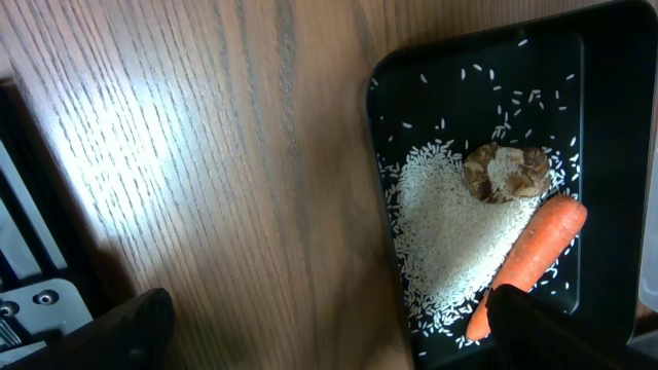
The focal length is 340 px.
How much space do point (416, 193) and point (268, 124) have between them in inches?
4.39

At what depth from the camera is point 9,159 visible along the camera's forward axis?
16.9 centimetres

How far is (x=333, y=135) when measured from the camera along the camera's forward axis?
0.710 ft

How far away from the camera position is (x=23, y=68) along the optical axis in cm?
17.3

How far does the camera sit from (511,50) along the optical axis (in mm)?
222

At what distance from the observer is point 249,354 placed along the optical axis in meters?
0.248

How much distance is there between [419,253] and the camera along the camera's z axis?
250mm

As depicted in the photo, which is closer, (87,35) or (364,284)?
(87,35)

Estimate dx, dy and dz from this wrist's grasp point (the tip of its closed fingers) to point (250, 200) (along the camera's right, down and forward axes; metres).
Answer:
(-0.052, -0.024, 0.122)

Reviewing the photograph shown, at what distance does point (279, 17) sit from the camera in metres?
0.191

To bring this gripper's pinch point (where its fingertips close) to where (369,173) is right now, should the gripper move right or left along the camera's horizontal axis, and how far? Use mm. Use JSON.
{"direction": "right", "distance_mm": 27}

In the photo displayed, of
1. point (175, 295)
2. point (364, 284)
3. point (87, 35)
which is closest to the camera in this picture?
point (87, 35)

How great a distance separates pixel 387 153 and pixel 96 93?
6.88 inches

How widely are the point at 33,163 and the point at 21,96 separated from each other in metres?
0.036

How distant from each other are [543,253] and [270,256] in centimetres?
19.8

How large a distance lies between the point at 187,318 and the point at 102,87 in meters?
0.156

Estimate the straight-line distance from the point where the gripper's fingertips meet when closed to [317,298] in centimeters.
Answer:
16.0

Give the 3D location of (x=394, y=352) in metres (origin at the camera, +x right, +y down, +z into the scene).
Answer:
(0.052, 0.138, 0.276)

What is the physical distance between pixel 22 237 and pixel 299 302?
16.8 centimetres

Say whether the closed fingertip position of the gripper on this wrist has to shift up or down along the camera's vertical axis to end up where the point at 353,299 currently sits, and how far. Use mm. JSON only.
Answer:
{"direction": "down", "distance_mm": 53}

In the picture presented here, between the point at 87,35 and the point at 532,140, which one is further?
the point at 532,140

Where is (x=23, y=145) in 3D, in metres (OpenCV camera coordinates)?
(-0.167, -0.022, 0.179)

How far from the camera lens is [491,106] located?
230 millimetres

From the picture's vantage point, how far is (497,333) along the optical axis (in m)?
0.089

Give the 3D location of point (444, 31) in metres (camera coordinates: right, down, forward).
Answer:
(0.072, -0.099, 0.213)

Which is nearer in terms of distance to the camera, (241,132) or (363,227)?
(241,132)

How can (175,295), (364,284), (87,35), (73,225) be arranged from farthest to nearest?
1. (364,284)
2. (175,295)
3. (73,225)
4. (87,35)
